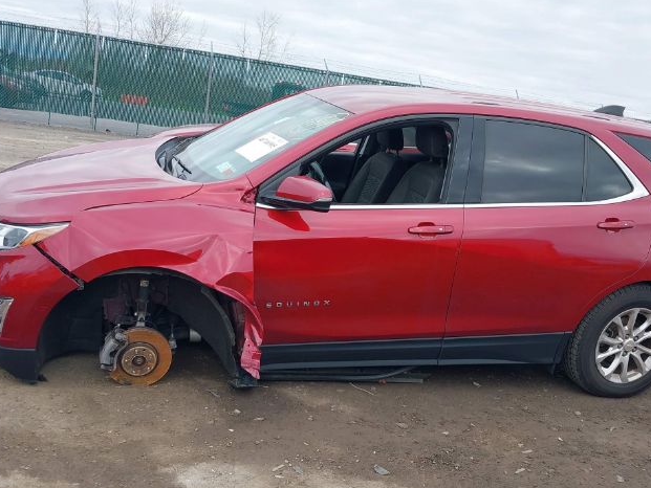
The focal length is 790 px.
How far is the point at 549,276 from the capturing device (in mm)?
4691

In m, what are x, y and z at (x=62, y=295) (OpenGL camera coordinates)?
(-1.33, -0.26, -4.04)

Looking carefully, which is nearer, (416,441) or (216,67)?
(416,441)

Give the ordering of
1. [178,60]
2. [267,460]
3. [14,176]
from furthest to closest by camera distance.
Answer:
1. [178,60]
2. [14,176]
3. [267,460]

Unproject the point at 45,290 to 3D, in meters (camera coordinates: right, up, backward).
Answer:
(-1.40, -0.23, -4.00)

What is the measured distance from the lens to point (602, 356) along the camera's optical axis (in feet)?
16.5

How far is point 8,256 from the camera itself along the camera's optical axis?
13.1 ft

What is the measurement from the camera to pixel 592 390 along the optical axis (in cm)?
508

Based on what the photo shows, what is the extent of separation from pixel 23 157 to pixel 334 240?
10.3m

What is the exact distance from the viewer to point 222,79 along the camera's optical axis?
2063cm

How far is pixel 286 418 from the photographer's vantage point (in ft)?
14.1

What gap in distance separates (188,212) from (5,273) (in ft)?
3.11

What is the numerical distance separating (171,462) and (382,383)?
1612 mm

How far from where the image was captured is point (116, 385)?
14.5ft

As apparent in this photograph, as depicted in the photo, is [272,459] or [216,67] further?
[216,67]

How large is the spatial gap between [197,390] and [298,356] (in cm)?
61

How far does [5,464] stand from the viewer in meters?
3.53

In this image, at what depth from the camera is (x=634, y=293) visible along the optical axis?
494cm

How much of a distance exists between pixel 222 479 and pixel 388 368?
173 cm

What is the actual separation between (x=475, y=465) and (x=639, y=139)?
2415mm

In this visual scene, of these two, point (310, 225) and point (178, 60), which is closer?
point (310, 225)

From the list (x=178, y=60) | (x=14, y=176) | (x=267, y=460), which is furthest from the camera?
(x=178, y=60)

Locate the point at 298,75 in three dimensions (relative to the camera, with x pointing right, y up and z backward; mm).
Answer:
(-713, 4419, -20948)
